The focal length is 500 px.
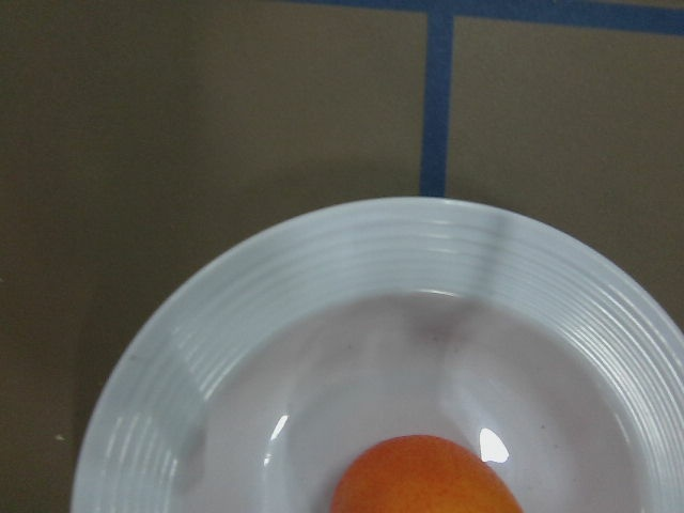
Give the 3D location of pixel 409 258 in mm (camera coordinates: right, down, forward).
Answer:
(21, 0, 159)

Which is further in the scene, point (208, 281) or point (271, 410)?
point (271, 410)

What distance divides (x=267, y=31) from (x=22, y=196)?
4.27 inches

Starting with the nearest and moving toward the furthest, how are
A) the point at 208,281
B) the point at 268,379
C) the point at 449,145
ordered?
the point at 208,281 < the point at 268,379 < the point at 449,145

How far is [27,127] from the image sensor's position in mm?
181

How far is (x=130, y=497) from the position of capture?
0.501ft

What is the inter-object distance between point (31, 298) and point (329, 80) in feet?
0.448

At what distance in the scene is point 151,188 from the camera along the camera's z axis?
184 mm

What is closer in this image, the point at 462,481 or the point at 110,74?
the point at 462,481

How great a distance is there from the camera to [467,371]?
17.8 cm

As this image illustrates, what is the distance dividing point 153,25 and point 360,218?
0.110m

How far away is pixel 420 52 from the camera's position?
0.188 m

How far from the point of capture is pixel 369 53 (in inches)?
7.36

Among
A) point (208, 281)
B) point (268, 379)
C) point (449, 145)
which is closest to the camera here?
point (208, 281)

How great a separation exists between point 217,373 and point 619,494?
143 mm

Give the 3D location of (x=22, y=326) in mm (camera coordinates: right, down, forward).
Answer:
(-118, 25, 182)

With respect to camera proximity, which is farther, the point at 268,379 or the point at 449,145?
the point at 449,145

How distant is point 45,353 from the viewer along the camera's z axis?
0.600 feet

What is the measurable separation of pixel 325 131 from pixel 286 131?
0.57 inches

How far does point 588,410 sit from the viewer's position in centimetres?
17.0

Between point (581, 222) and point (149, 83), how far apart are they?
172 mm

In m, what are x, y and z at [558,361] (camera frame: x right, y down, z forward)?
(0.073, 0.034, 0.167)

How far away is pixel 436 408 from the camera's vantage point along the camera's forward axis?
0.590 feet
